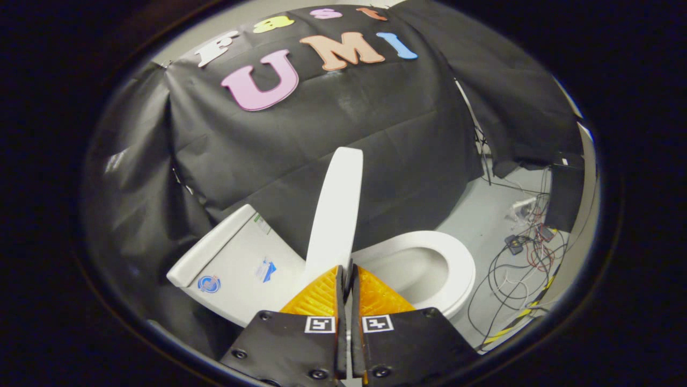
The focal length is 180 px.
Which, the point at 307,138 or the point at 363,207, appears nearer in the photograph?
the point at 307,138

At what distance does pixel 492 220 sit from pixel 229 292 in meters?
1.118

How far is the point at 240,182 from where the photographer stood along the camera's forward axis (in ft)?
1.959

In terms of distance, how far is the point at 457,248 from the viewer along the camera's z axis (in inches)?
13.20

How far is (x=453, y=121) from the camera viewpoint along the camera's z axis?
2.358ft

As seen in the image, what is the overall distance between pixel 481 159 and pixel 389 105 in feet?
3.024

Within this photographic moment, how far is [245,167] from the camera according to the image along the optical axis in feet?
1.922

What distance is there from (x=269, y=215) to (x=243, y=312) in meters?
0.488

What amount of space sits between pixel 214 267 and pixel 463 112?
1271 mm

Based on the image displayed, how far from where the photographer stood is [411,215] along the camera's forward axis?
0.819 meters

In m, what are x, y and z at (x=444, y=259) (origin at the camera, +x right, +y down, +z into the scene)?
(0.230, 0.161, 0.350)

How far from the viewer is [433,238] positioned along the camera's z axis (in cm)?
40.1

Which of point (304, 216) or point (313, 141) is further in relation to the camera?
point (304, 216)

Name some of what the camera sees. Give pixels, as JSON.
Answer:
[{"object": "toilet lid", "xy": [335, 209]}]

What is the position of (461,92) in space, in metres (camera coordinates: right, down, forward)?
(0.734, -0.794, 0.732)

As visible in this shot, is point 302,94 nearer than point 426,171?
Yes

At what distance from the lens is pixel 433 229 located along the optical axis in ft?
2.992

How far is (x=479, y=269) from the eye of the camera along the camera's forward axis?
0.537 m
